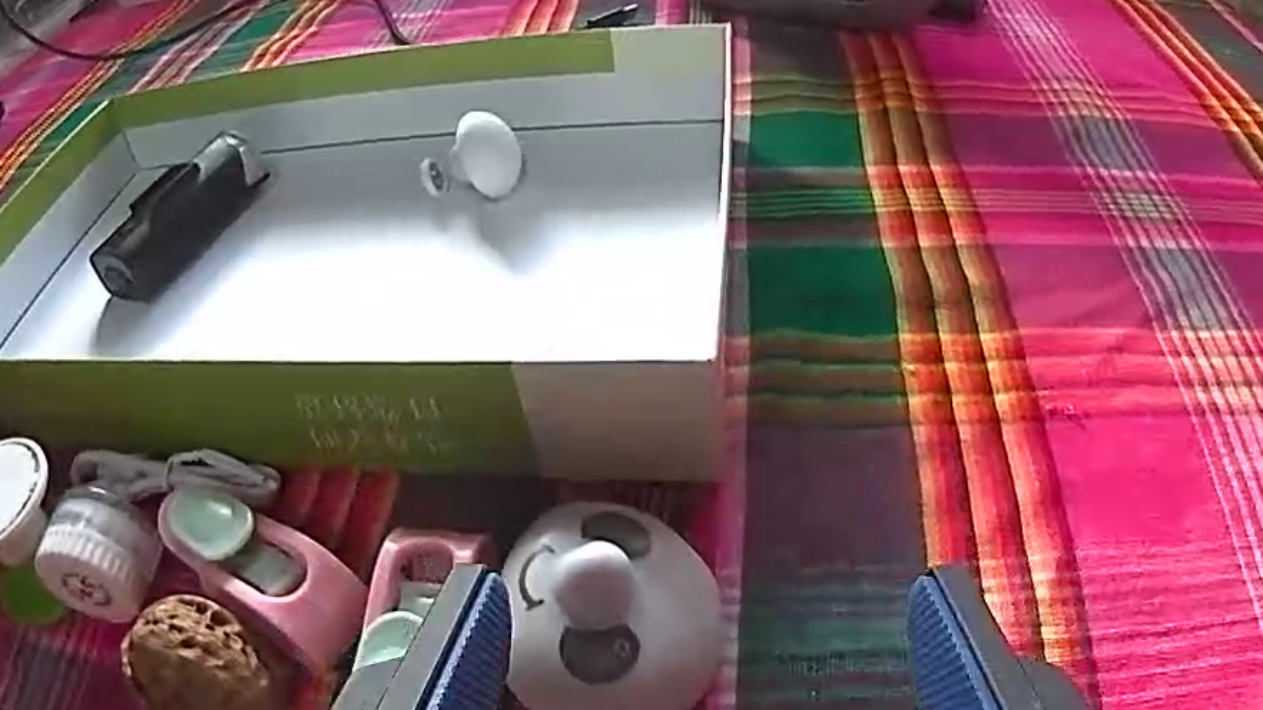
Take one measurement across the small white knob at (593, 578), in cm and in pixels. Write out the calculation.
Real size ~ 1.5 cm
Endpoints: (593, 540), (593, 629)
Apparent size = 629 - 540 = 89 px
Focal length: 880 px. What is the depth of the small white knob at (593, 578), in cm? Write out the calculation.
Distance from the camera = focal length * real size / apparent size = 880 * 1.5 / 89 = 14.8 cm
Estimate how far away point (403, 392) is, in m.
0.164
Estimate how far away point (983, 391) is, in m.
0.196
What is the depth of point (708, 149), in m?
0.266
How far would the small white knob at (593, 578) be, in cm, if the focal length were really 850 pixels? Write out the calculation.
Distance from the camera = focal length * real size / apparent size = 850 * 1.5 / 89 = 14.3 cm
